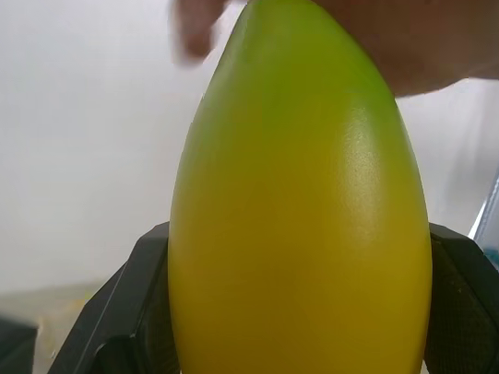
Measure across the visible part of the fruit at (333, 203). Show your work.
Actual size ≈ 4.8 cm
Endpoints: (172, 203), (423, 203)
Apparent size = 423 - 172 = 251 px
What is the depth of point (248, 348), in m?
0.060
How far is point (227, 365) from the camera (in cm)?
6.1
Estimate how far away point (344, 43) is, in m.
0.072
